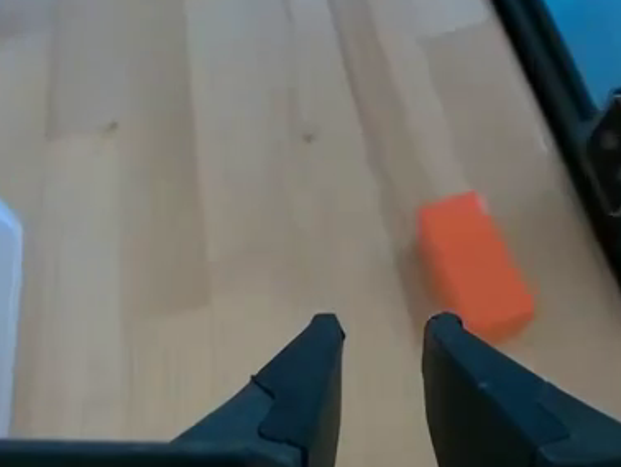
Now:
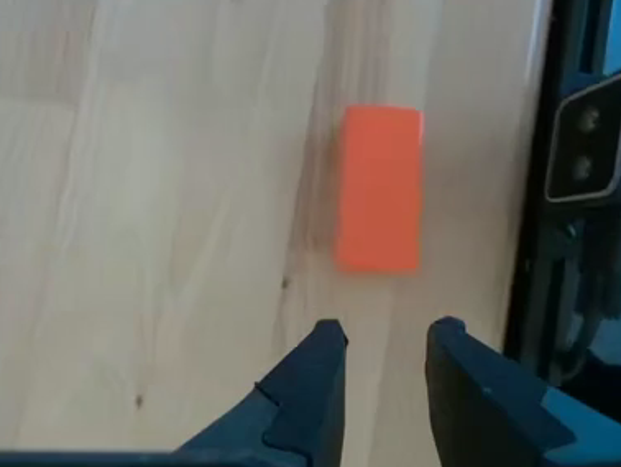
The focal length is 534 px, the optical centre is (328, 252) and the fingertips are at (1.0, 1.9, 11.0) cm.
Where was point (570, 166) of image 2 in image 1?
[614, 176]
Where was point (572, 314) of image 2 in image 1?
out of view
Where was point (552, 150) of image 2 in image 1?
[593, 178]
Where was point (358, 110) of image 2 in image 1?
[427, 207]
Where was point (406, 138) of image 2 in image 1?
[473, 214]
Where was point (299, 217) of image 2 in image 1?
[415, 316]
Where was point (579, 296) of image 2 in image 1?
out of view
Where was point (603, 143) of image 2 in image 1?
out of view
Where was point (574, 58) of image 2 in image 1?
[572, 115]
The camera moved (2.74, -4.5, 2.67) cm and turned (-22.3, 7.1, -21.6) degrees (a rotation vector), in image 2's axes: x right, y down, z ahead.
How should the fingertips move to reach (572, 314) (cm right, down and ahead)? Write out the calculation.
Match in image 1: out of view, so can't triangulate
Estimated depth ≈ 22.9 cm
Right of the camera = (x - centre x) · depth / focal length = (572 - 328) · 22.9 / 534 = 10.5 cm
Down from the camera = (y - centre y) · depth / focal length = (314 - 252) · 22.9 / 534 = 2.7 cm
Offset = (right, down, depth) - fingertips = (10.5, 2.7, 22.9) - (1.0, 1.9, 11.0) = (9.5, 0.8, 11.9) cm
Would the fingertips close on that exact spot? no
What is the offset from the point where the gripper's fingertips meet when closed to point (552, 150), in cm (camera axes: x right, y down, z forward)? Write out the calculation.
Match in image 1: (593, 178)
Lens distortion: small
With the camera's turn undone = (593, 178) rotated by (22.3, -7.1, 21.6) degrees = (585, 61)
Disparity in y = 61 - 150 = -89 px
Pixels from centre = 61 - 252 = -191 px
Depth = (focal length · move down - pixels from centre · move ahead) / disparity = (534 · (-4.5) - (-191) · 2.67) / (-89) = (-2403 - (-509.97)) / (-89) = -1893.03 / (-89) = 21.3 cm
Right of the camera = (x - centre x) · depth / focal length = (552 - 328) · 21.3 / 534 = 8.9 cm
Down from the camera = (y - centre y) · depth / focal length = (150 - 252) · 21.3 / 534 = -4.1 cm
Offset = (right, down, depth) - fingertips = (8.9, -4.1, 21.3) - (1.0, 1.9, 11.0) = (7.9, -6.0, 10.3) cm
Would the fingertips close on that exact spot? no
